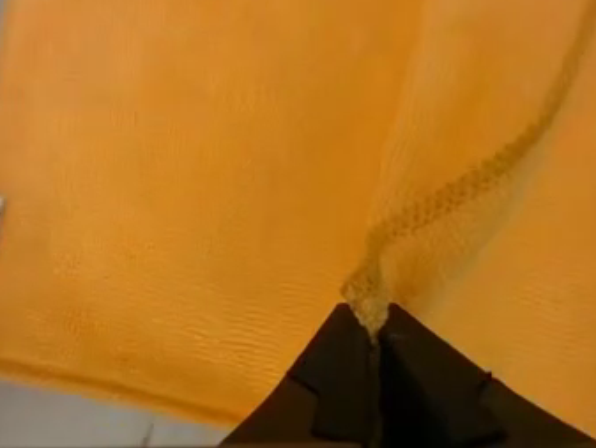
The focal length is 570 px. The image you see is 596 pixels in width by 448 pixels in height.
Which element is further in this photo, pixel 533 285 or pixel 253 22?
pixel 253 22

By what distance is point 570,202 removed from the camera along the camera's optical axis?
0.16m

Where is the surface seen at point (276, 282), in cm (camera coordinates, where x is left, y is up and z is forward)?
(0.6, -1.8, 17.2)

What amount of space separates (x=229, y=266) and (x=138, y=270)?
0.03 meters

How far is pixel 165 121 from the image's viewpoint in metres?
0.18

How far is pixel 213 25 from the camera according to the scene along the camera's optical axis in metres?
0.18

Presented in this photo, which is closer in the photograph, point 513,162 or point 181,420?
point 513,162

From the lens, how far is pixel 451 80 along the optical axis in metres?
0.16

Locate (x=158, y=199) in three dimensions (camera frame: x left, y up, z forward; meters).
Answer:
(0.043, 0.008, 0.177)

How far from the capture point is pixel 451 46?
0.16m

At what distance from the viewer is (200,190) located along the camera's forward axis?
0.578 feet

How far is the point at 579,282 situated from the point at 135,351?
0.430 ft

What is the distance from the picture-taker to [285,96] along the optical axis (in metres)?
0.18

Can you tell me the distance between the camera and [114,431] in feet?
0.59

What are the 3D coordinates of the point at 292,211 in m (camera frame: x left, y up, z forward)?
(0.001, 0.004, 0.173)

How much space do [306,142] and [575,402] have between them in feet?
0.35

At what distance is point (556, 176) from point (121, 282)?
13.2 centimetres

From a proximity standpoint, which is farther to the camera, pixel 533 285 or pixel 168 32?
pixel 168 32

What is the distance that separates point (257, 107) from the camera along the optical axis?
0.18 m

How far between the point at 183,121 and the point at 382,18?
68mm
